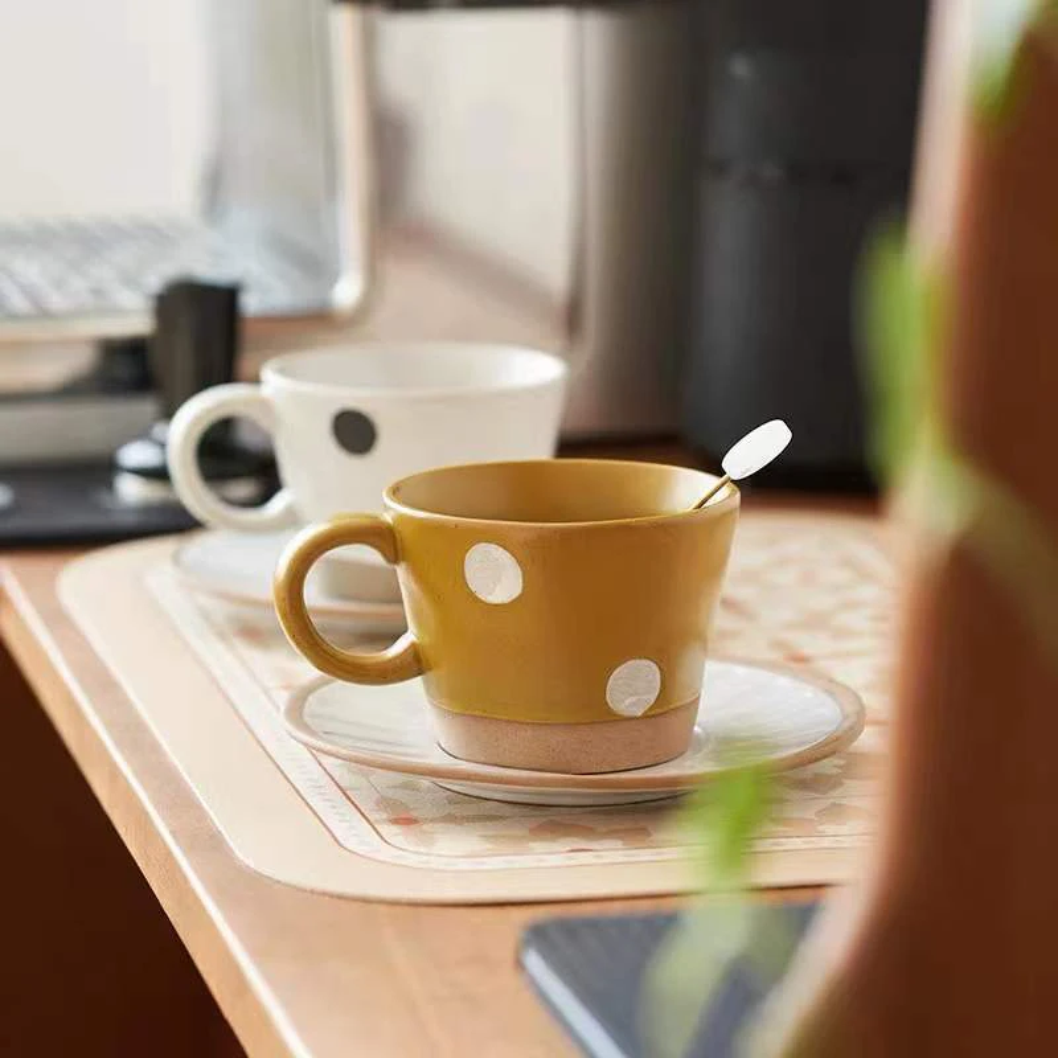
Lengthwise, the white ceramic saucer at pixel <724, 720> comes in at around 15 cm.
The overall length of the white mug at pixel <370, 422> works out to 13 cm.
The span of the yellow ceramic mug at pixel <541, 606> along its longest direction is 11 cm.
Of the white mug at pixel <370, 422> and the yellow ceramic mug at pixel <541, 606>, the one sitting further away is the white mug.
